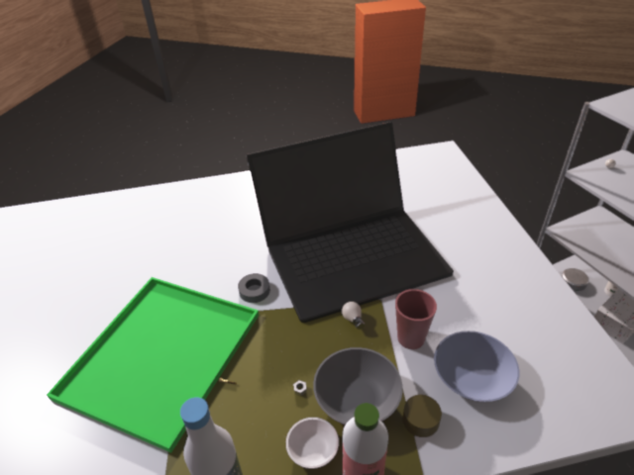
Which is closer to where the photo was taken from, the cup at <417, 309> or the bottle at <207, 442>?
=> bottle
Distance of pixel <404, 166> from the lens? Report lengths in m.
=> 1.310
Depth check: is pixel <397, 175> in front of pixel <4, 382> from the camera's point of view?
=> No
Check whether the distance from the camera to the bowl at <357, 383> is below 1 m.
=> Yes
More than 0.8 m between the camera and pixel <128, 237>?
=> Yes
